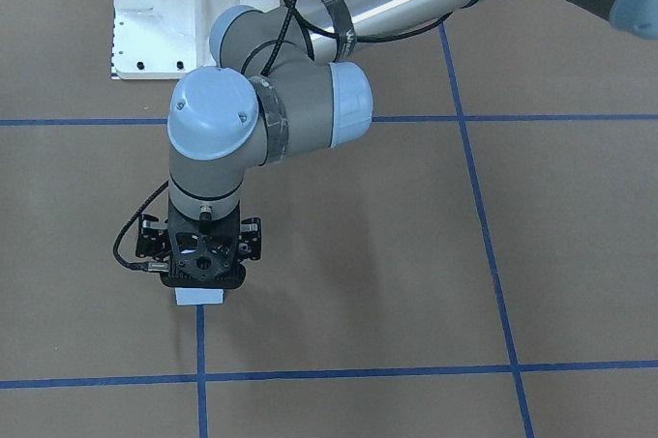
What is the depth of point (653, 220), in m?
0.965
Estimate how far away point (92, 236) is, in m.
0.909
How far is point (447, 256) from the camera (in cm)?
92.2
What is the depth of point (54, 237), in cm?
90.8
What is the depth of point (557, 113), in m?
1.035
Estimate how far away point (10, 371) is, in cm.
82.3
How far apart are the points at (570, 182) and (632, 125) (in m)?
0.163
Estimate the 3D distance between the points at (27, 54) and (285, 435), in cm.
70.1
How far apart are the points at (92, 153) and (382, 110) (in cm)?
44.2
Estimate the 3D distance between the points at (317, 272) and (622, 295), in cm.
41.8
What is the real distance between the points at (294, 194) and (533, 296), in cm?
35.4
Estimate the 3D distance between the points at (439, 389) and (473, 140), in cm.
40.2
